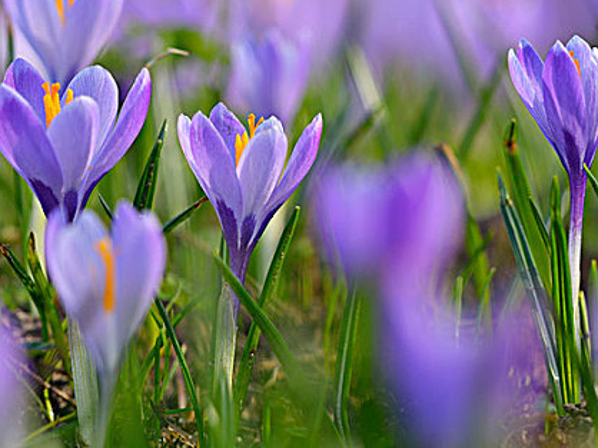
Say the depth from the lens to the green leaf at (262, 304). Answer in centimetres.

Its depth is about 38.1 centimetres.

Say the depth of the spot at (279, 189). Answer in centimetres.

Its depth is about 36.1 centimetres.

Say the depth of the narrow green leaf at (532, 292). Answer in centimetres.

Its depth is about 38.8 centimetres.

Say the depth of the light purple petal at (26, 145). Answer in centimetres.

Its depth is about 34.3 centimetres.

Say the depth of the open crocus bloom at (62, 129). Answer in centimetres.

Its depth is about 34.1 centimetres.

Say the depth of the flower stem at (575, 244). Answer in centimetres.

Its depth is about 37.7 centimetres.

